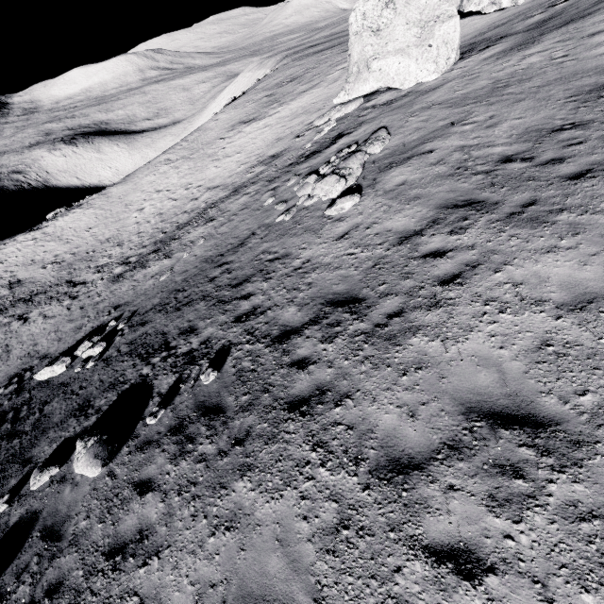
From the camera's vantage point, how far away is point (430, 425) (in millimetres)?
4684

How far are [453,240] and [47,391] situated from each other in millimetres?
16489

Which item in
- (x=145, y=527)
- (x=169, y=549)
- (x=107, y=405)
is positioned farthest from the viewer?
(x=107, y=405)

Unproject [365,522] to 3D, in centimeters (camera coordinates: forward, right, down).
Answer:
(416, 88, 304)

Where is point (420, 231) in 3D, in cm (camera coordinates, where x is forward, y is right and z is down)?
(812, 318, -189)

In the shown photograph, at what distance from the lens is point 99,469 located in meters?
7.06

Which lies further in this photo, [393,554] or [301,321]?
[301,321]

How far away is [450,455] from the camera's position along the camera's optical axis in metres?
4.29

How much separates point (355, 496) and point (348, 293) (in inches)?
181

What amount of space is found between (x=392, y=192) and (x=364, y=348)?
6.23 m

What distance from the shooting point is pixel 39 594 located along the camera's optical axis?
5.58m

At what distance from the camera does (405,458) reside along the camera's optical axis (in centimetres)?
451

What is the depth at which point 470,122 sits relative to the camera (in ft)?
36.8

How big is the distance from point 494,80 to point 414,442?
16151mm

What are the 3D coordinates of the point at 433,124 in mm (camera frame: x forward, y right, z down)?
(12617, 5500, -7432)

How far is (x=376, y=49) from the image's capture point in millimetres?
17406

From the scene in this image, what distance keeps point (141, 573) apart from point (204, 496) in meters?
1.38

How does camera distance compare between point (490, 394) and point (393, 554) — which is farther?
point (490, 394)

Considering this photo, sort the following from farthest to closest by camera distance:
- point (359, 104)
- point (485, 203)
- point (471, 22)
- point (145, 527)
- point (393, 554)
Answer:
point (471, 22) → point (359, 104) → point (485, 203) → point (145, 527) → point (393, 554)

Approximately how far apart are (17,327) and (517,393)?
103 feet

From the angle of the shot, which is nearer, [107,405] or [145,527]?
[145,527]

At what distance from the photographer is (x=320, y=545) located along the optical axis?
4.20 m

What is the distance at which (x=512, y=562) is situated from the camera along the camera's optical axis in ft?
11.0
